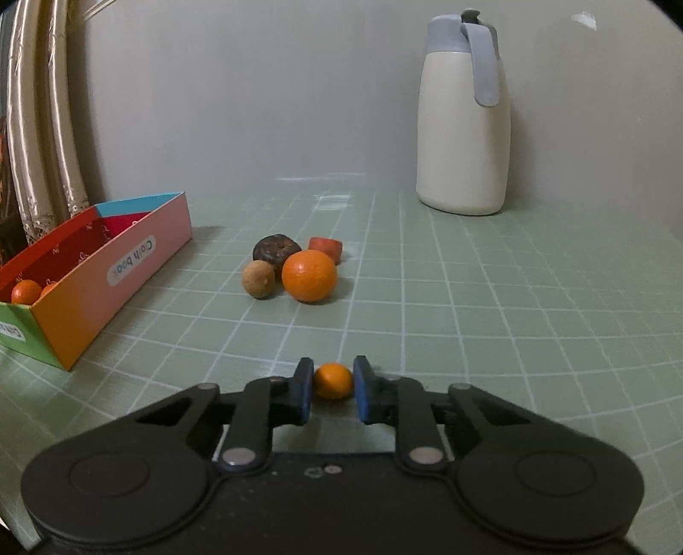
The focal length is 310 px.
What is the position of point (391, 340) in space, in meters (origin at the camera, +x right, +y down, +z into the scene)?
(0.035, 0.031, 0.192)

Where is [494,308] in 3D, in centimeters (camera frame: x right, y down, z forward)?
(11.8, 1.4, 21.0)

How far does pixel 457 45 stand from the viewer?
26.7 centimetres

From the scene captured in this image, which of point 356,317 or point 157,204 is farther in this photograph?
point 157,204

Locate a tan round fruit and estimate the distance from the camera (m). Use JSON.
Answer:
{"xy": [257, 279], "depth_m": 0.227}

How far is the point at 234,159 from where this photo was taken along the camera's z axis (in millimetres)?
529

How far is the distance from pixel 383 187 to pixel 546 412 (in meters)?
0.43

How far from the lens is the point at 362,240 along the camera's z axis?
1.051ft

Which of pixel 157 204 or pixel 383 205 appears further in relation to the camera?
pixel 383 205

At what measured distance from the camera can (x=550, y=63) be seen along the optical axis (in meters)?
0.32

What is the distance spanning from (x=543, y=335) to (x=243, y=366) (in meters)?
0.20

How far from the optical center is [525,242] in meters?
0.30

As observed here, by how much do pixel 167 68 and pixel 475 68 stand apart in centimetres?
55.3

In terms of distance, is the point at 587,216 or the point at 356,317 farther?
the point at 587,216

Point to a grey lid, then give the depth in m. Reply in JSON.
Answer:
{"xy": [447, 37], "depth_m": 0.269}

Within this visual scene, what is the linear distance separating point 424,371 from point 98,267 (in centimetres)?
24.7

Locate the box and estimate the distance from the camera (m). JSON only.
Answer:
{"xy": [81, 299], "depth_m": 0.183}

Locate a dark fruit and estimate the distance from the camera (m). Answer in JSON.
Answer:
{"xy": [275, 249], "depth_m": 0.254}

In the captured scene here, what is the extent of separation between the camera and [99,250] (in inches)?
7.90

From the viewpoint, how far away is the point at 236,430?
0.07m

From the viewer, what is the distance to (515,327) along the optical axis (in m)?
0.19
